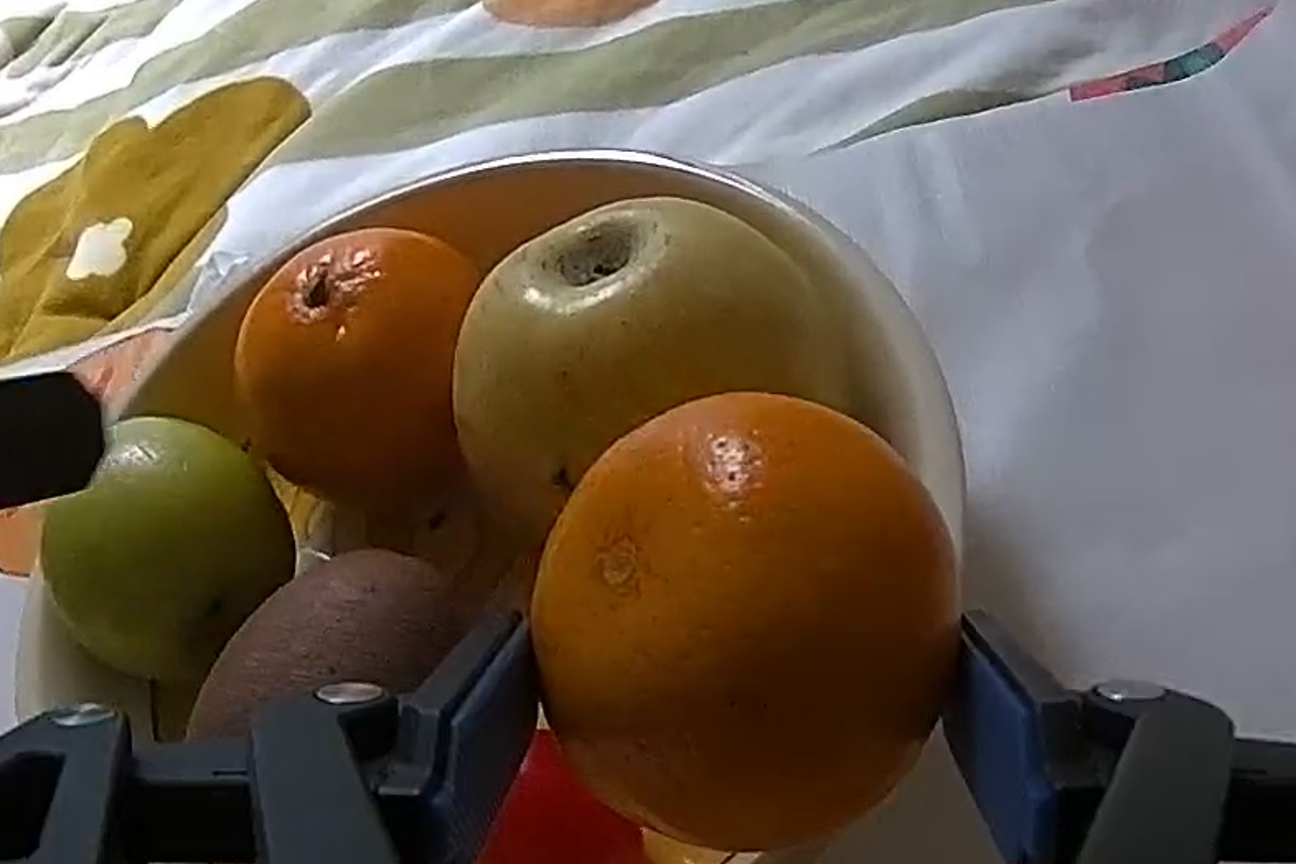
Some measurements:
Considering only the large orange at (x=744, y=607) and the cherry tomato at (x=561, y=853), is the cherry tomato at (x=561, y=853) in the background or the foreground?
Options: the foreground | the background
the background
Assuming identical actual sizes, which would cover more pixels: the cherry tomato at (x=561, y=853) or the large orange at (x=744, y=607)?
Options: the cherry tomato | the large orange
the large orange
